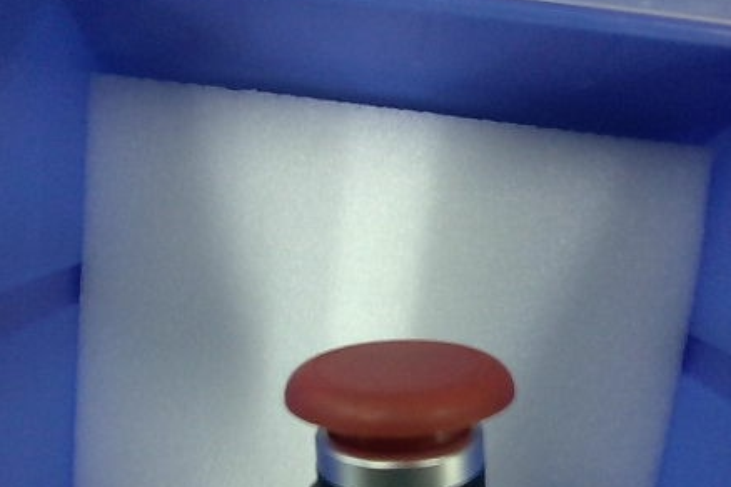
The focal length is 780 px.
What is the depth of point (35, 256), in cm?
18.8
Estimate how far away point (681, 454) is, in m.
0.220
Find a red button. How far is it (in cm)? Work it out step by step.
Position in the image: (386, 397)
Edges: (286, 397), (513, 397)
Size in the image = 513 - 286 = 227 px
Real size ≈ 4.1 cm
Depth = focal length × real size / size in the image = 780 × 4.1 / 227 = 14.1 cm
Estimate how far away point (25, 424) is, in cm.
19.6
